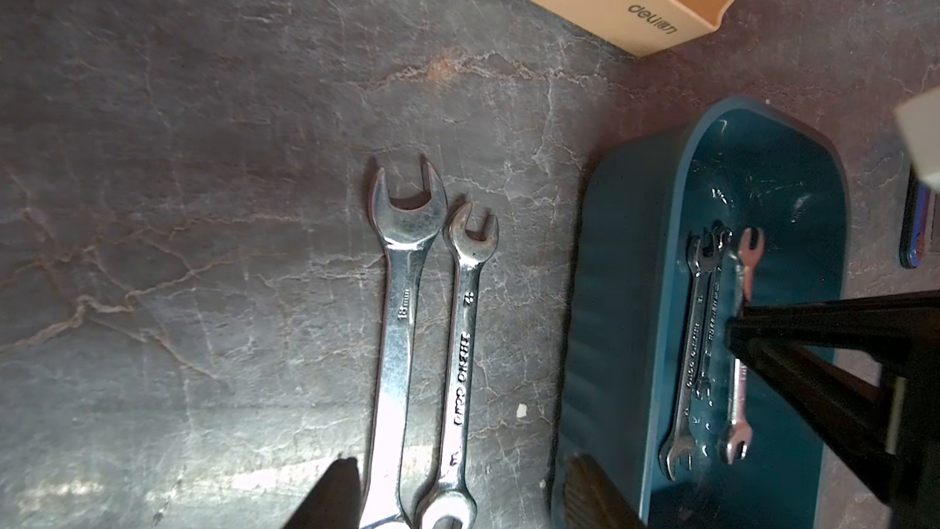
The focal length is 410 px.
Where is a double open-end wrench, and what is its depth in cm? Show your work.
Position in the image: (448, 502)
Edges: (445, 517), (475, 239)
Size in the image = sqrt((475 - 445)^2 + (517 - 239)^2) = 280 px
True size ≈ 12.2 cm
Depth = focal length * true size / size in the image = 410 * 12.2 / 280 = 17.9 cm
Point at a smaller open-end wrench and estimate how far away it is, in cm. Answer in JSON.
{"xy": [677, 446], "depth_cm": 27.0}
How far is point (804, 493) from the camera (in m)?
0.243
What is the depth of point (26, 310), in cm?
12.4
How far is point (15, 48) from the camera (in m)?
0.120
